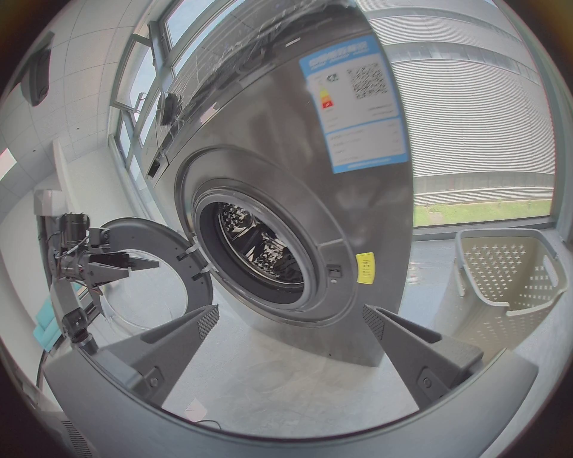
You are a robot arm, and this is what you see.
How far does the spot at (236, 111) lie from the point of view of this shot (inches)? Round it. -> ~6 inches
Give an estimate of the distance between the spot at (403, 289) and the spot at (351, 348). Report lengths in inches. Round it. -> ~11 inches
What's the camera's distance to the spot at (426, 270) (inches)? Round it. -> ~23 inches
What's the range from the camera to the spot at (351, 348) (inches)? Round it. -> ~13 inches
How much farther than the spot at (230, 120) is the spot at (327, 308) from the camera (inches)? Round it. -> ~5 inches
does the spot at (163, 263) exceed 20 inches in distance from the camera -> no
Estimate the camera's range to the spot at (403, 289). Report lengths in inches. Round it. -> ~6 inches
